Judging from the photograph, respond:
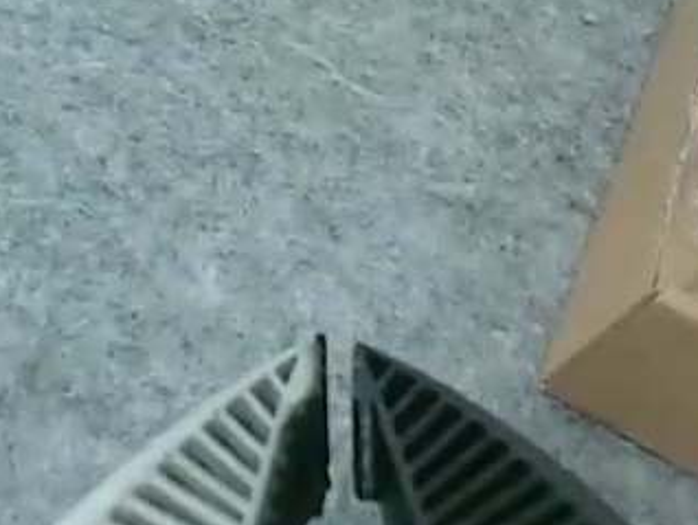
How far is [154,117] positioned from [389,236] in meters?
0.06

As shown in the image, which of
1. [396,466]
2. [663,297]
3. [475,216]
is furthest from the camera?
[475,216]

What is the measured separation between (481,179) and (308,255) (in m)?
0.04

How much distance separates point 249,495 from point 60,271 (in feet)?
0.33

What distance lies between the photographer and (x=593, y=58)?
0.24 metres

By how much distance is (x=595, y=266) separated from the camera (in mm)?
204

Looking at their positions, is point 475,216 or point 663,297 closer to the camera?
point 663,297

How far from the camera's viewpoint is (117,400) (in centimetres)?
18.4

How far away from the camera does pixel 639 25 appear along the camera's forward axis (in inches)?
10.02

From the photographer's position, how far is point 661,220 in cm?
17.6

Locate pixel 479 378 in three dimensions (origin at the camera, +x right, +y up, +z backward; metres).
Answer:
(0.027, -0.024, -0.200)

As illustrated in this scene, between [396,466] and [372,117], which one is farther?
[372,117]

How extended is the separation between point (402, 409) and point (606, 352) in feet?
0.24

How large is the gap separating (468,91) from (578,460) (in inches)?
3.50

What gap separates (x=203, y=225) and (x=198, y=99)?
0.03m

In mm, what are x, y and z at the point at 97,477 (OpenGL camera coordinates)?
(-43, -37, -178)

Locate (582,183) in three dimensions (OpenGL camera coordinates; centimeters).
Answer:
(5.5, 1.8, -22.7)

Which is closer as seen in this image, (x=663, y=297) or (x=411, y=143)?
(x=663, y=297)

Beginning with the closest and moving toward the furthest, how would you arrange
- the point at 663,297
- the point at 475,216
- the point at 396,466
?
the point at 396,466 < the point at 663,297 < the point at 475,216

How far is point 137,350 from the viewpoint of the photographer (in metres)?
0.19

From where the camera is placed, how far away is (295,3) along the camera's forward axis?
9.09 inches

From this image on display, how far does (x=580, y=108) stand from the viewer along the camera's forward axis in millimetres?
237

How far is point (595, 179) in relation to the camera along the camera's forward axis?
0.23m
